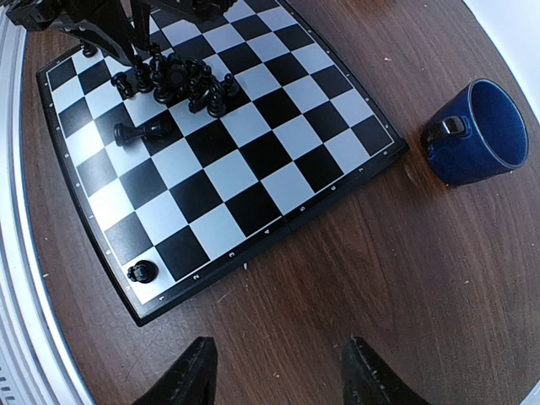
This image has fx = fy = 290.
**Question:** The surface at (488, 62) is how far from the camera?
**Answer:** 0.33 m.

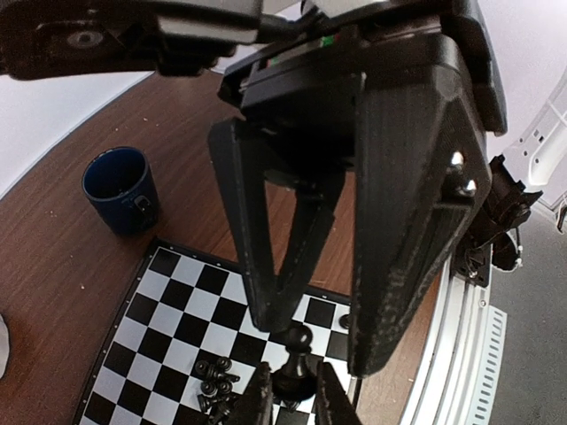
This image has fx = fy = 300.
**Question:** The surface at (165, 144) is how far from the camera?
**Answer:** 0.47 m.

